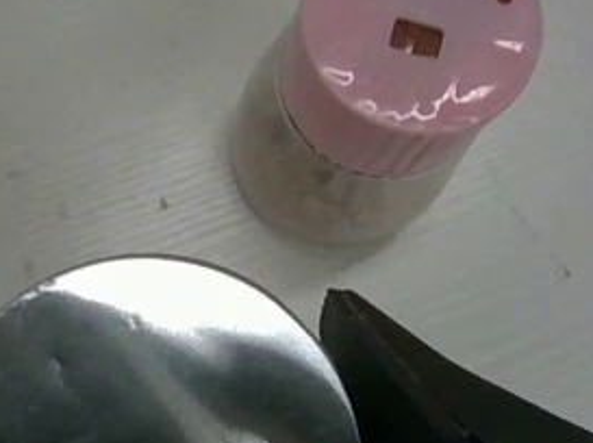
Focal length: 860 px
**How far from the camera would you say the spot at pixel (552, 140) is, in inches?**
Roughly 11.1 in.

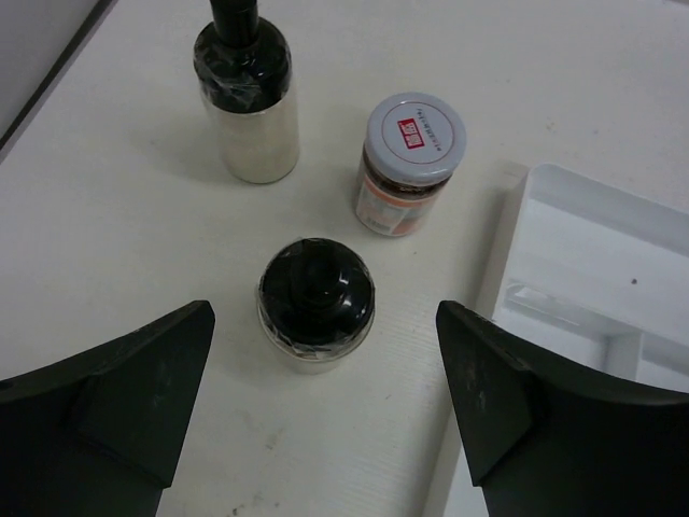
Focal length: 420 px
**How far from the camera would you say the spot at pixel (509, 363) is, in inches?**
Roughly 3.4 in.

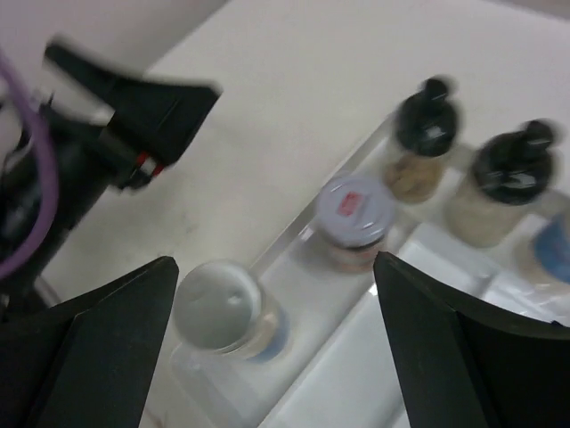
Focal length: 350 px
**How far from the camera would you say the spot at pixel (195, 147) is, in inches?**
Roughly 19.2 in.

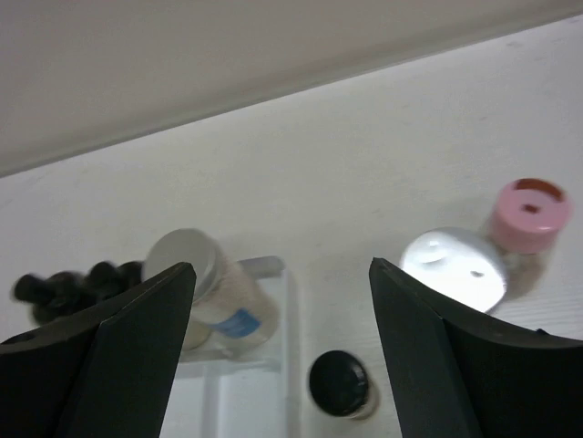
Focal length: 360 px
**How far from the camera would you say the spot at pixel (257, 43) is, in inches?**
Roughly 20.1 in.

